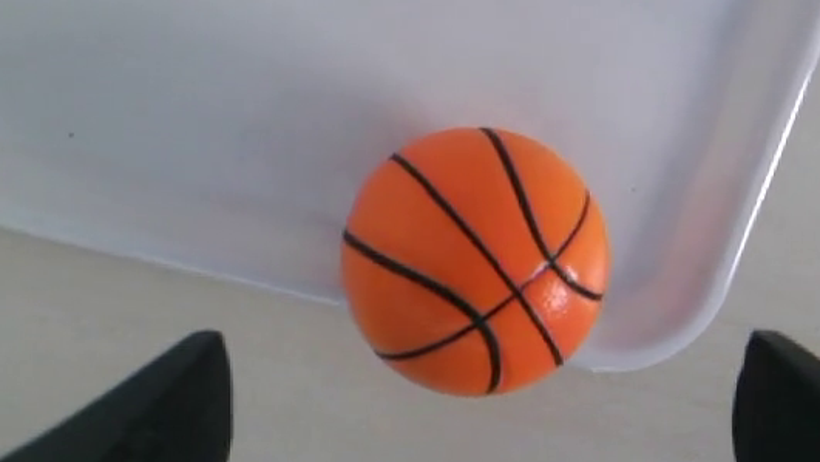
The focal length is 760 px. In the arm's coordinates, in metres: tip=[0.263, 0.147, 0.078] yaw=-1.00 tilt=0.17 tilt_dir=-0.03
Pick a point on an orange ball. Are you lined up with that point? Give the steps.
Orange ball: at (474, 261)
Spot straight below the gripper: (474, 325)
Offset right in the picture ≈ 0.000 m
Offset up in the picture ≈ 0.012 m
Picture right, in the arm's axes = (cos(yaw), sin(yaw)) = (cos(-1.00), sin(-1.00)) = (0.540, -0.841)
Picture up, in the arm's axes = (-sin(yaw), cos(yaw)) = (0.841, 0.540)
Move = offset right * picture right + offset up * picture up = 0.000 * (0.540, -0.841) + 0.012 * (0.841, 0.540) = (0.010, 0.006) m
Goal = tip + move = (0.263, 0.147) + (0.010, 0.006) = (0.273, 0.153) m
Length of the move = sqrt(0.010^2 + 0.006^2) = 0.012 m
Lined up (within 0.02 m)? 0.012 < 0.02, so yes
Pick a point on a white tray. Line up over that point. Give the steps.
White tray: at (235, 23)
Spot straight below the gripper: (474, 325)
Offset right in the picture ≈ -0.054 m
Offset up in the picture ≈ 0.054 m
Picture right, in the arm's axes = (cos(yaw), sin(yaw)) = (cos(-1.00), sin(-1.00)) = (0.540, -0.841)
Picture up, in the arm's axes = (-sin(yaw), cos(yaw)) = (0.841, 0.540)
Move = offset right * picture right + offset up * picture up = -0.054 * (0.540, -0.841) + 0.054 * (0.841, 0.540) = (0.016, 0.075) m
Goal = tip + move = (0.263, 0.147) + (0.016, 0.075) = (0.279, 0.222) m
Length of the move = sqrt(0.016^2 + 0.075^2) = 0.077 m
Lined up before moving (within 0.02 m)? 0.077 >= 0.02, so no
